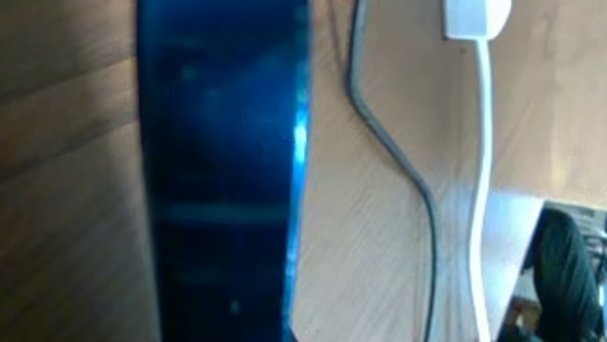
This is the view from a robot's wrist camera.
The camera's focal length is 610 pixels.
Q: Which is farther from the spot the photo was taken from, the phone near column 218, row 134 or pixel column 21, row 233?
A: pixel column 21, row 233
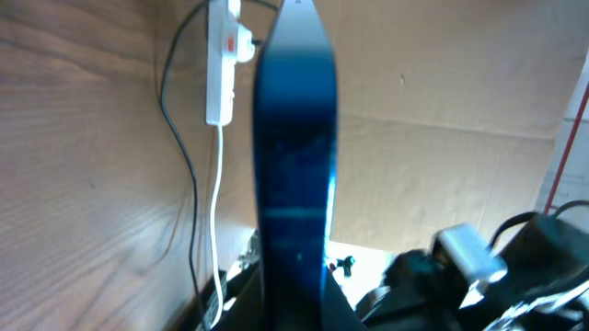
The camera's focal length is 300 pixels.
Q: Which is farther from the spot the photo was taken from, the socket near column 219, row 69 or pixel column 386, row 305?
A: socket near column 219, row 69
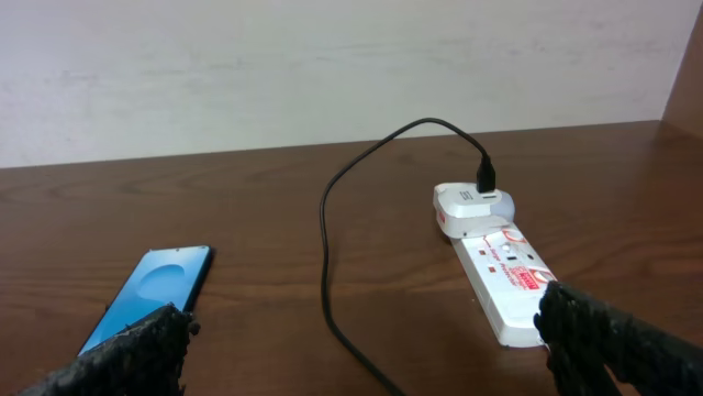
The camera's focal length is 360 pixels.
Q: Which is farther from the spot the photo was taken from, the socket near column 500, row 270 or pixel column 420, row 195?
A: pixel column 420, row 195
